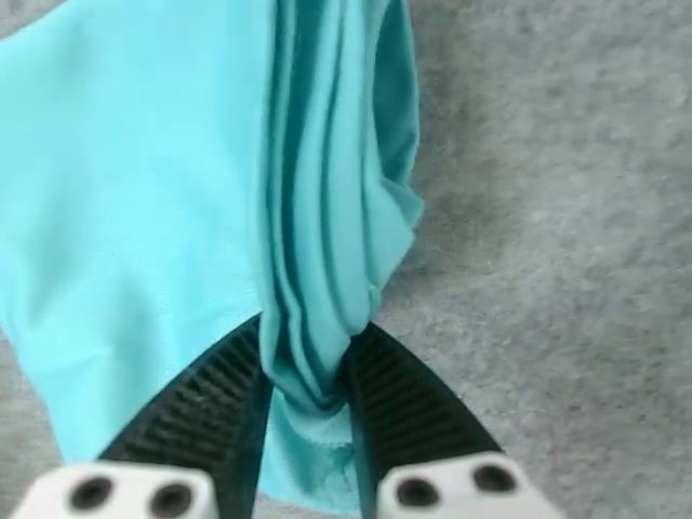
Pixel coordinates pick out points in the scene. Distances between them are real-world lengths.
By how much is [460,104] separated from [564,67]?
0.032 m

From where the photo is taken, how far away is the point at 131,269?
0.167 m

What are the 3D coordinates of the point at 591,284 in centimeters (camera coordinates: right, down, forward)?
(9.0, 1.1, 17.7)

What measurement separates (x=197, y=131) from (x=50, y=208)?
58 millimetres

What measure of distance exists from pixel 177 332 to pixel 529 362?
5.22 inches

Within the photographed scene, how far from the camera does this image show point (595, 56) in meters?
0.146

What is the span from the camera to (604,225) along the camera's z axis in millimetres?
167

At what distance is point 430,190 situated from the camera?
165mm

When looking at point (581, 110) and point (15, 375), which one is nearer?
point (581, 110)

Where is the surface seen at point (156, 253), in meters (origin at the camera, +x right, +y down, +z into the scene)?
(-0.062, 0.000, 0.164)

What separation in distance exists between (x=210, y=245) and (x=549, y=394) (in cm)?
14.4

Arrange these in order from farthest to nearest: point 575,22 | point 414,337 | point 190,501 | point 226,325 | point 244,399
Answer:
point 414,337 > point 226,325 > point 575,22 > point 244,399 > point 190,501

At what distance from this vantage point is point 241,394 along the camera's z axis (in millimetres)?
99

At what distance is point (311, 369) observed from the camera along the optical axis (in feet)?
0.404

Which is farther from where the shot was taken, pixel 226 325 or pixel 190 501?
pixel 226 325

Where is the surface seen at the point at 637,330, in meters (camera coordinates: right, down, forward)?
(0.110, 0.028, 0.184)

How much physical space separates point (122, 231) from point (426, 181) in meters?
0.102

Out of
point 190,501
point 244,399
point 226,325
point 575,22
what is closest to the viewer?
point 190,501

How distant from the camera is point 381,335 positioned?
0.400 ft

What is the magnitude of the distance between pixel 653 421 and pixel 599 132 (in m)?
0.126

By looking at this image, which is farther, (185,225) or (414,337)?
(414,337)

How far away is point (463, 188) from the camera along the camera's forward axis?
0.538 ft

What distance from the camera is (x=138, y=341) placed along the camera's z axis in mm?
174
